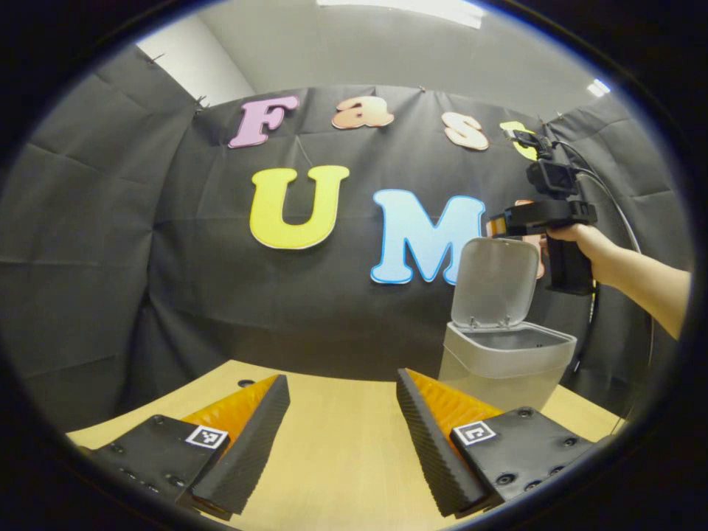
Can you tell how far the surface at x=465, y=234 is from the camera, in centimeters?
Somewhere near 70 cm.
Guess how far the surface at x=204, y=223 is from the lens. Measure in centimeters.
It's roughly 75 cm from the lens.
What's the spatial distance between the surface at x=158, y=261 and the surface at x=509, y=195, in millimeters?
~1386 mm
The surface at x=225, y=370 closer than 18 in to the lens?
no
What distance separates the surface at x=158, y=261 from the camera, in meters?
Somewhere near 0.72 m.
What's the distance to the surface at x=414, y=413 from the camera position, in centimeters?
Around 9 cm.
